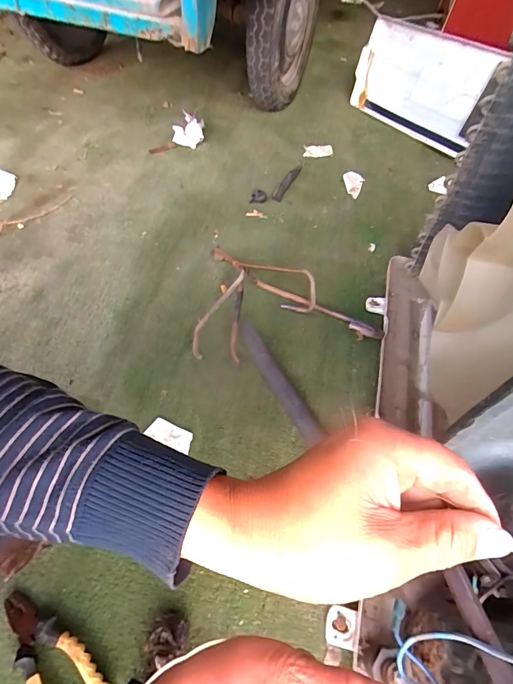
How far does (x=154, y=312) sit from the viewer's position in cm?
76.7

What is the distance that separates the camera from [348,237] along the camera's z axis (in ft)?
3.016

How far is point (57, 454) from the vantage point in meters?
0.197

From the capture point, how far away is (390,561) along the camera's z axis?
0.162 metres

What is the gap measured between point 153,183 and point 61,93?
744mm

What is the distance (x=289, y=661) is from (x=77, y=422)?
0.198 m

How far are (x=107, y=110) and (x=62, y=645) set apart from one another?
4.872 ft

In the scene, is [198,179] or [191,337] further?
[198,179]

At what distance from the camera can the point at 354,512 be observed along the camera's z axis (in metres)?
0.169

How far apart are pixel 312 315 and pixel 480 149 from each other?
1.226 feet

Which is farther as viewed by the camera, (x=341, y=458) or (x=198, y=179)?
(x=198, y=179)

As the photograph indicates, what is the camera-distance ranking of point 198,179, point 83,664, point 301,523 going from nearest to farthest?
1. point 301,523
2. point 83,664
3. point 198,179

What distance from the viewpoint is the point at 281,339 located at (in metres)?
0.709

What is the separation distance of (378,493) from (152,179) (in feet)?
3.530

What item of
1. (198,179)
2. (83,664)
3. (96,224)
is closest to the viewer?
(83,664)

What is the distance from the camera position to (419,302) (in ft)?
2.439

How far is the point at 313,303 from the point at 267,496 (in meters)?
0.546

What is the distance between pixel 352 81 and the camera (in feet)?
4.444

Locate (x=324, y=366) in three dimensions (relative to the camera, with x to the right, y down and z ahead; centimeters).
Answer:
(12.4, 4.4, 67.6)

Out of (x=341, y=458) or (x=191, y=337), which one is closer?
(x=341, y=458)

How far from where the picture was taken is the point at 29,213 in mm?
930

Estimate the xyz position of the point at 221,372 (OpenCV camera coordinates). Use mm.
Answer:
(-62, 55, 662)

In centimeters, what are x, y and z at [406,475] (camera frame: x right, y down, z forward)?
(7.3, 6.4, 17.9)
